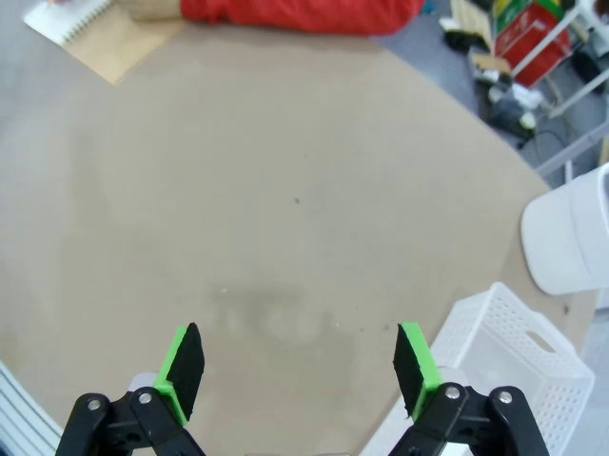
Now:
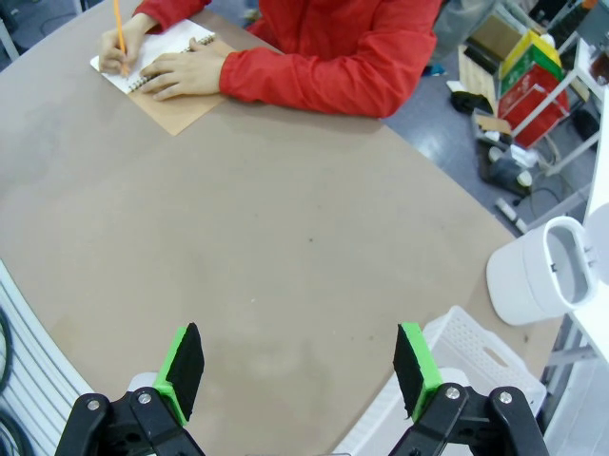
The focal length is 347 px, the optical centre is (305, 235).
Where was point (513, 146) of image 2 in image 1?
[515, 86]
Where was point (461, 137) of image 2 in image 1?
[458, 77]
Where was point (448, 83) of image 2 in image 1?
[440, 21]
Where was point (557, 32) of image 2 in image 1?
out of view
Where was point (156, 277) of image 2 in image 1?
[101, 269]
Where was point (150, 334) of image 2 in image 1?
[102, 344]
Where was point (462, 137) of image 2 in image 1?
[459, 77]
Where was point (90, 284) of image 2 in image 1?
[28, 285]
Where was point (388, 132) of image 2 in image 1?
[392, 57]
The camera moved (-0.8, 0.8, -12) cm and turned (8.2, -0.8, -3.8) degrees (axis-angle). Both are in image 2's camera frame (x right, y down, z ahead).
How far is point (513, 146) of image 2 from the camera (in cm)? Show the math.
In image 1: (515, 86)
Lens distortion: too large to triangulate
Estimated depth ≈ 155.5 cm
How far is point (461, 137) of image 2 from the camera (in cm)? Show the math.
In image 1: (458, 77)
Lens distortion: too large to triangulate
Estimated depth ≈ 181.7 cm
